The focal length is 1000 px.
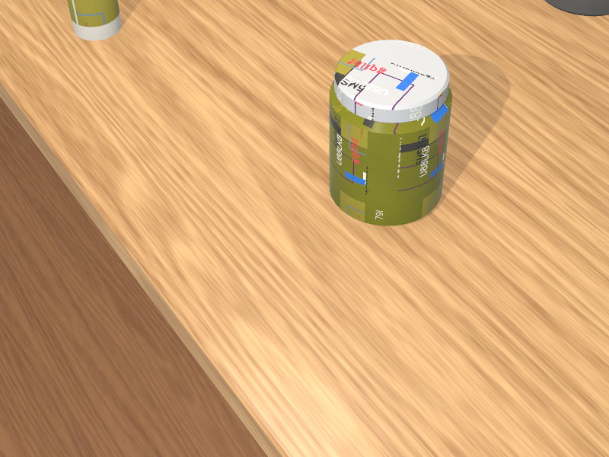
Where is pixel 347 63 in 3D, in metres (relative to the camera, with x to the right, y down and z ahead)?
(0.030, -0.116, 0.702)

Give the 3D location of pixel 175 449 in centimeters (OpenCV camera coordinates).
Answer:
(-18.8, 32.1, 145.4)

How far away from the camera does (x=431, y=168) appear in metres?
0.716

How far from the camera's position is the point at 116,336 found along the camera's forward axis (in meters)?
1.603

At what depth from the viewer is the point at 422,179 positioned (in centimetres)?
71.7

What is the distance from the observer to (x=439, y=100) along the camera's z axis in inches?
26.83

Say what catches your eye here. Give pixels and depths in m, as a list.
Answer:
- jar (388,132): 0.678 m

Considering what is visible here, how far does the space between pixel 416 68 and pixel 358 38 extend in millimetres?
235

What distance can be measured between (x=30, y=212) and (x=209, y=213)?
3.690 feet

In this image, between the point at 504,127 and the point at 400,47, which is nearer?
the point at 400,47

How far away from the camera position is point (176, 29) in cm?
93.5

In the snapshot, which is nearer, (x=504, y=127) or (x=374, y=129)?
(x=374, y=129)

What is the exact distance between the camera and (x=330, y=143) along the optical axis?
0.730m

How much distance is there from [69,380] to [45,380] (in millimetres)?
38

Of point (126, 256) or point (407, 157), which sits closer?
point (407, 157)

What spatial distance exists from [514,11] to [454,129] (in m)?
0.188

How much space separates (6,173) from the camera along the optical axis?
6.170 ft

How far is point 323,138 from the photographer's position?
82.2cm
